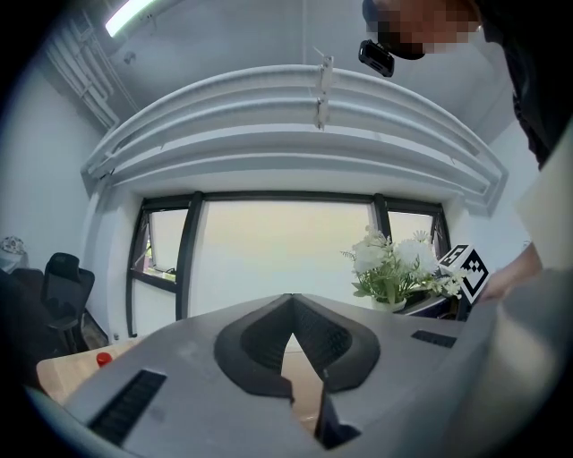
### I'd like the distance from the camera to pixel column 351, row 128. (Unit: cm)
Pixel column 351, row 128 sits about 69.8 cm away.

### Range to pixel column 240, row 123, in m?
Looks like 0.685 m.

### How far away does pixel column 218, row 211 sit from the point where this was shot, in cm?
Its depth is about 114.5 cm.

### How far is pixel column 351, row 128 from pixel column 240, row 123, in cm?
Best guess: 69.5 cm.

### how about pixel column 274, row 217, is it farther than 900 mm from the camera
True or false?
True.

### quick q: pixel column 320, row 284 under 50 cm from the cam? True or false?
False.

